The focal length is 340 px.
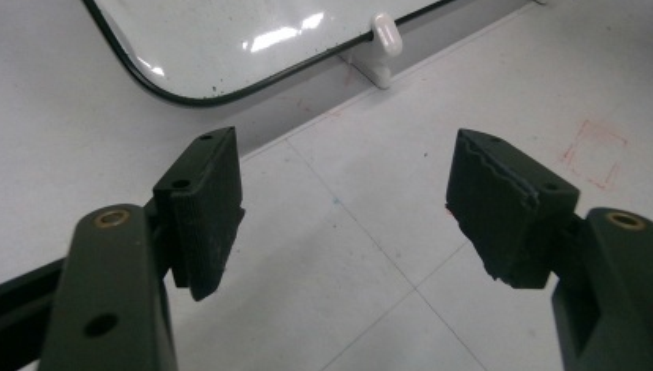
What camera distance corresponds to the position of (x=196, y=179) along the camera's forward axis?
0.078 metres

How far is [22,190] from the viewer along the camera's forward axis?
0.478 ft

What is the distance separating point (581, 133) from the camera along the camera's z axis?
0.195 metres

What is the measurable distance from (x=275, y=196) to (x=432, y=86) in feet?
0.388

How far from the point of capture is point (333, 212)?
15.4cm

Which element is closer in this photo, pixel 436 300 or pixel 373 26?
pixel 436 300

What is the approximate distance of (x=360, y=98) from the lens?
193 mm

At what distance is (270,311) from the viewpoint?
5.07 inches

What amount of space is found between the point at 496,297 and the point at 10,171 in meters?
0.217

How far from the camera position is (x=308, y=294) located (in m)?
0.134

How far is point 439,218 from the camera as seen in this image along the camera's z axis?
0.157 m

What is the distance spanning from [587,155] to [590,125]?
26 millimetres

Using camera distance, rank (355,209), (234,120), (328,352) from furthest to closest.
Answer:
(234,120) → (355,209) → (328,352)

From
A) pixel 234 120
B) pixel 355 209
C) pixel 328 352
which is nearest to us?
pixel 328 352

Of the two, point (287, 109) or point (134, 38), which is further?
point (287, 109)

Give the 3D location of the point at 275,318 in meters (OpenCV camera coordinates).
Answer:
(-0.019, 0.050, 0.128)

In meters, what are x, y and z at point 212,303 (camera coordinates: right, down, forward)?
(-0.043, 0.045, 0.128)

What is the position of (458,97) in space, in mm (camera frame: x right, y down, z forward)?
(77, -52, 201)

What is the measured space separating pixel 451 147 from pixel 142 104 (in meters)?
0.163

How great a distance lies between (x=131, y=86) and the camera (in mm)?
183

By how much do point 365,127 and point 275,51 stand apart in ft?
0.198

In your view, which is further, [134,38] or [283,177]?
[283,177]

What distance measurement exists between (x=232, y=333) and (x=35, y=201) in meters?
0.103
